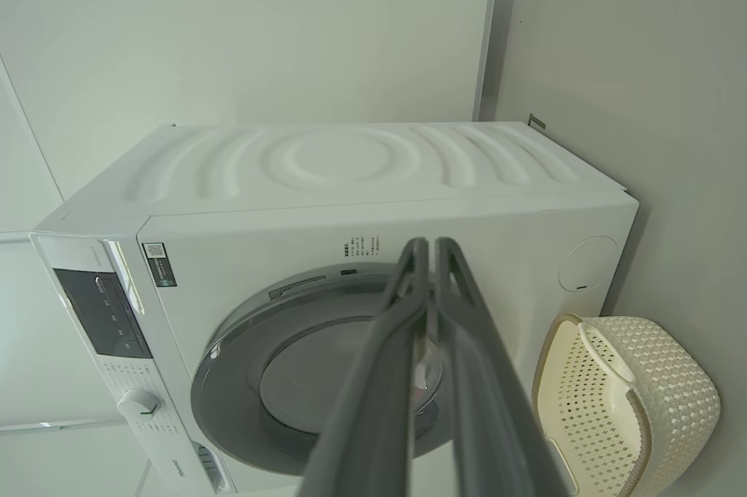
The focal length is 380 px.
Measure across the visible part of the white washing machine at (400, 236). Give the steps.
Physical size ≈ 81.1 cm
Opposite edges: (95, 361), (583, 162)
Size in pixels = √((583 − 95)² + (361 − 162)²) = 527 px
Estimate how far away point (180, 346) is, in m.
0.50
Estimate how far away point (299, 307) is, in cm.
48.0
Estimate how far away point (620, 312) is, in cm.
62.7
